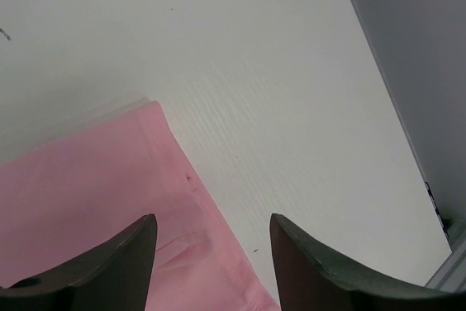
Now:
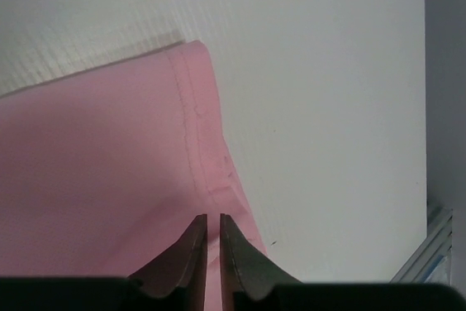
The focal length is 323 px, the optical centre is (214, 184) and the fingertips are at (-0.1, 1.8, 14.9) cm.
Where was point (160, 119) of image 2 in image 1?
[135, 153]
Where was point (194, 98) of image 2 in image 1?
[153, 135]
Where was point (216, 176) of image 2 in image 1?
[182, 189]
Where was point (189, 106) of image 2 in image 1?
[150, 141]
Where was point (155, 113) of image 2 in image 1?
[131, 150]
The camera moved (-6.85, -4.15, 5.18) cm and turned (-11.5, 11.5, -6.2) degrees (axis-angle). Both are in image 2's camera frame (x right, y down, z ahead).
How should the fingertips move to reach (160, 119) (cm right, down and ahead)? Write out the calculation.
Match in image 1: (135, 153)
Lens distortion: small
Corrected for the turn = (135, 153) rotated by (11.5, -11.5, 6.2) degrees = (64, 67)
Shift in x = 64 - 160 = -96 px
Pixels from centre = 64 - 214 = -150 px
Depth = (focal length * move right - pixels from centre * move ahead) / shift = (323 * (-6.85) - (-150) * 5.18) / (-96) = (-2212.55 - (-777)) / (-96) = -1435.55 / (-96) = 15.0 cm
Right of the camera = (x - centre x) * depth / focal length = (160 - 214) * 15.0 / 323 = -2.5 cm
Down from the camera = (y - centre y) * depth / focal length = (119 - 184) * 15.0 / 323 = -3.0 cm
From the fingertips = (right, down, depth) - fingertips = (-2.5, -3.0, 15.0) - (-0.1, 1.8, 14.9) = (-2.4, -4.8, 0.1) cm
Is that point where the fingertips would close? no
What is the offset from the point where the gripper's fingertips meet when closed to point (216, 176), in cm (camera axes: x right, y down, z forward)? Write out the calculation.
Match in image 1: (182, 189)
Lens distortion: small
Corrected for the turn = (182, 189) rotated by (11.5, -11.5, 6.2) degrees = (116, 115)
Shift in x = 116 - 216 = -100 px
Pixels from centre = 116 - 214 = -98 px
Depth = (focal length * move right - pixels from centre * move ahead) / shift = (323 * (-6.85) - (-98) * 5.18) / (-100) = (-2212.55 - (-507.64)) / (-100) = -1704.91 / (-100) = 17.0 cm
Right of the camera = (x - centre x) * depth / focal length = (216 - 214) * 17.0 / 323 = 0.1 cm
Down from the camera = (y - centre y) * depth / focal length = (176 - 184) * 17.0 / 323 = -0.4 cm
From the fingertips = (right, down, depth) - fingertips = (0.1, -0.4, 17.0) - (-0.1, 1.8, 14.9) = (0.2, -2.2, 2.1) cm
Is that point where the fingertips would close? no
